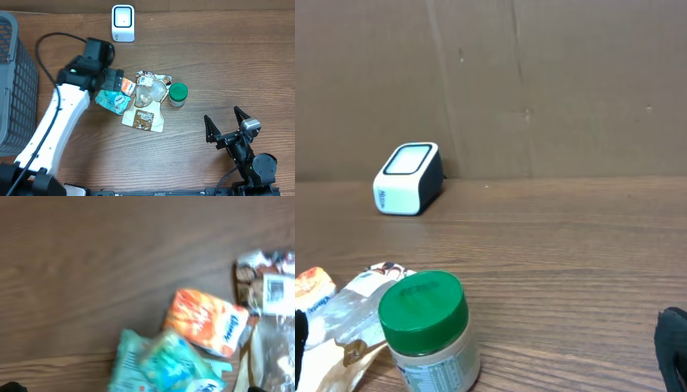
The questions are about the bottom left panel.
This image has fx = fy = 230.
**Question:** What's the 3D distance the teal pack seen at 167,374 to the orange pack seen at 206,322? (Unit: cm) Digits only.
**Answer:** 6.9

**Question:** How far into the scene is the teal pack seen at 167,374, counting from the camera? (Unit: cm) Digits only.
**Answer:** 21.0

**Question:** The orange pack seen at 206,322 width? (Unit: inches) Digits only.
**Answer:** 2.1

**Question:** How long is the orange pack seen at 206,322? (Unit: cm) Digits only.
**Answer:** 7.6

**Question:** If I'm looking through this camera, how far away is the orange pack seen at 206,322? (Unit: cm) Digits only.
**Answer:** 23.4

